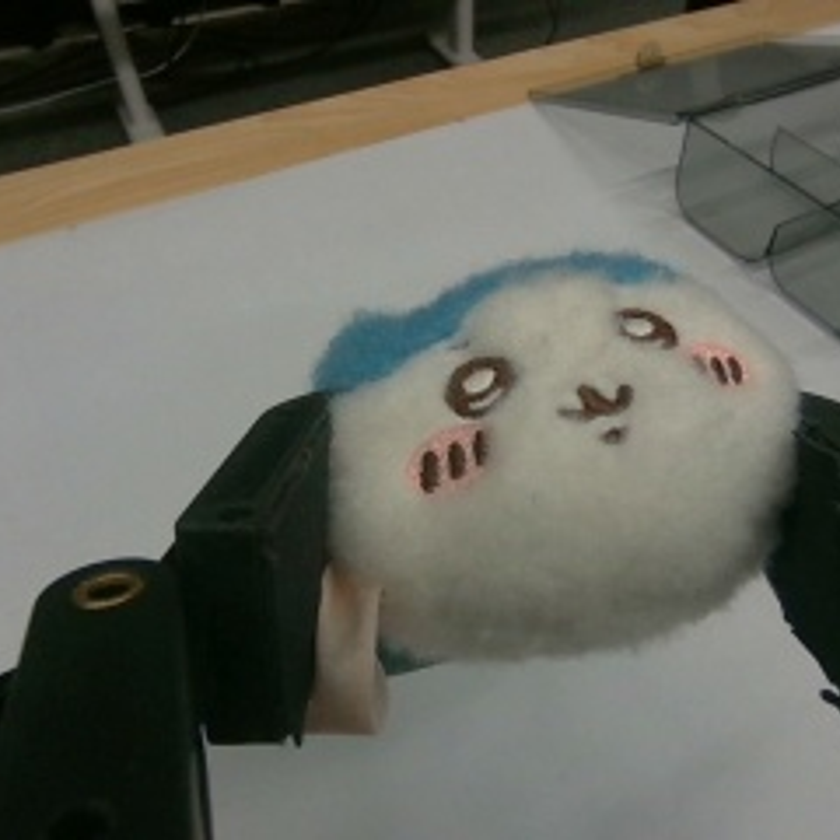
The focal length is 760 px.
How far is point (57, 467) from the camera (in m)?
0.249
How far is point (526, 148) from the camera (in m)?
0.389
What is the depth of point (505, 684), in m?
0.204
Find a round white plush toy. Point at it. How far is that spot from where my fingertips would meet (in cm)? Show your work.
Where the fingertips would meet: at (552, 464), depth ≈ 11.2 cm
Round white plush toy: at (561, 407), depth ≈ 7.3 cm
Forward = object depth − fingertip depth = 7.3 − 11.2 = -3.9 cm
Right of the fingertips ≈ -0.3 cm
Down from the fingertips ≈ -0.8 cm
Distance = √(forward² + right² + down²) = √((-3.9)² + (-0.3)² + (-0.8)²) = 4.0 cm
